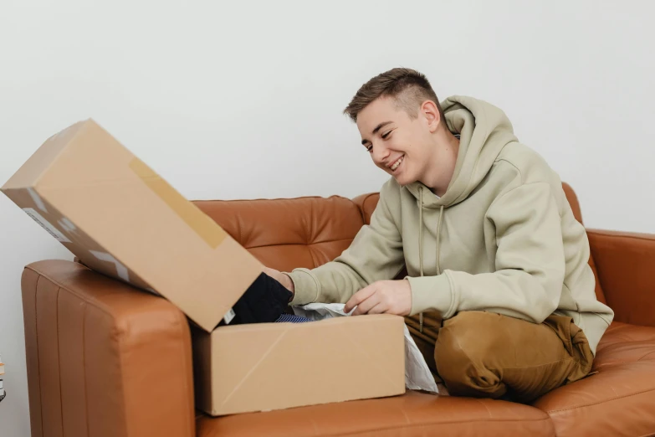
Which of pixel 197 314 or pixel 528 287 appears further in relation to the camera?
pixel 528 287

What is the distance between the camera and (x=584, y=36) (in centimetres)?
273

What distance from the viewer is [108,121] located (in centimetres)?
205

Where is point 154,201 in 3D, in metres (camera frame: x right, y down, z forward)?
(-0.30, -0.03, 1.16)

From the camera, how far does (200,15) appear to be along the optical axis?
2166 millimetres

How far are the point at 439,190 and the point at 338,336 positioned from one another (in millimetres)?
688

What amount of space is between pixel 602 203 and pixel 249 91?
159 cm

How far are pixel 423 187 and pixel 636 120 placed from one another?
146cm

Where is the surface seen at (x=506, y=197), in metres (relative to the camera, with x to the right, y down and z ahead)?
(0.43, -0.05, 1.58)

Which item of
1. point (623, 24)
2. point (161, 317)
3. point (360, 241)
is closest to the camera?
point (161, 317)

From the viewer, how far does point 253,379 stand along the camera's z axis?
1219 millimetres

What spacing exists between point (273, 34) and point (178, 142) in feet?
1.66

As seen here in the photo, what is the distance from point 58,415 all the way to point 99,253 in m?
0.44

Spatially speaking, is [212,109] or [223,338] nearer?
[223,338]

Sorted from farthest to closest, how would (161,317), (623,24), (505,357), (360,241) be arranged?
(623,24) → (360,241) → (505,357) → (161,317)

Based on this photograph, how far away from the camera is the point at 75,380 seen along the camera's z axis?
49.5 inches

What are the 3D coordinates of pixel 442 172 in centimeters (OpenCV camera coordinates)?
(31, -12, 179)

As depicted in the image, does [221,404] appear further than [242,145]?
No

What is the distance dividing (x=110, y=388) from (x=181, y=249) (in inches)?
10.2

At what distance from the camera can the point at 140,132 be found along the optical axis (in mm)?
2092

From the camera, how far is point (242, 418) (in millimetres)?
1187

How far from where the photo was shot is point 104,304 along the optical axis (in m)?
1.13

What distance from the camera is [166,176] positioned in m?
2.14
